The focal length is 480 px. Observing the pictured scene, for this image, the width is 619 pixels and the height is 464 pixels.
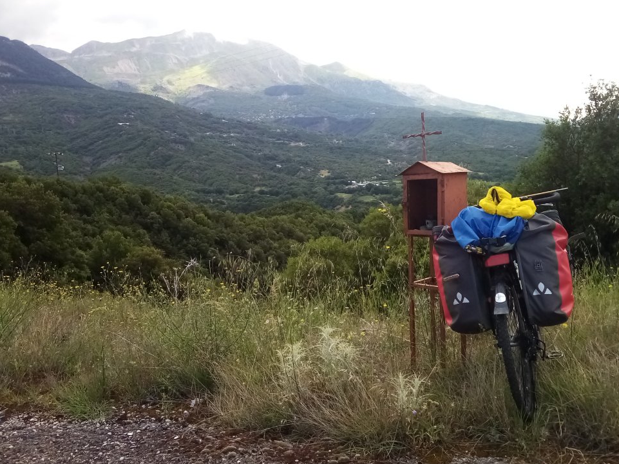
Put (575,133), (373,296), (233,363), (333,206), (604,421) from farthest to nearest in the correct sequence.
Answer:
(333,206) → (575,133) → (373,296) → (233,363) → (604,421)

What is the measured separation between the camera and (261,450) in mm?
2463

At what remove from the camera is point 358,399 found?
2.54 meters

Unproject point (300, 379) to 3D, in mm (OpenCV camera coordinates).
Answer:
(-52, 849, 2773)

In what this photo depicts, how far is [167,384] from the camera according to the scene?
3165mm

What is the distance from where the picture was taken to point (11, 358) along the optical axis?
3.47 metres

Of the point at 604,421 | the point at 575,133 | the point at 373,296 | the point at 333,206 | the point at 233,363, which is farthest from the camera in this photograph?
the point at 333,206

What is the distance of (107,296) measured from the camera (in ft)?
18.4

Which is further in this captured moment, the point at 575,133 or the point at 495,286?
the point at 575,133

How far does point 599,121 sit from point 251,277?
60.9ft

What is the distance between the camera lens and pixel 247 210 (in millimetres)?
72388

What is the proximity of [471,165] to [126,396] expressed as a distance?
66699 mm

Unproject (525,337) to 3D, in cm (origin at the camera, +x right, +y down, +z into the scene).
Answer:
(110, 54, 248)

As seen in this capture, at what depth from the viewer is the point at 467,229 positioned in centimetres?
245

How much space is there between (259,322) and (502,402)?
5.85 feet

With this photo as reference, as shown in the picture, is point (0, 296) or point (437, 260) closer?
point (437, 260)

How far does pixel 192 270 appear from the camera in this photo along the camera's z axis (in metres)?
4.71

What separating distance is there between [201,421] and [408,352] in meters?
1.35

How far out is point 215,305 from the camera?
12.0 feet

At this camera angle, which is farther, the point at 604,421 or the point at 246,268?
the point at 246,268

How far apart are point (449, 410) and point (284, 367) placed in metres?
0.94

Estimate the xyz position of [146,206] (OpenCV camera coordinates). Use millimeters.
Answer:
(-12815, -1966, 37863)

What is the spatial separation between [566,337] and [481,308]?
102 centimetres
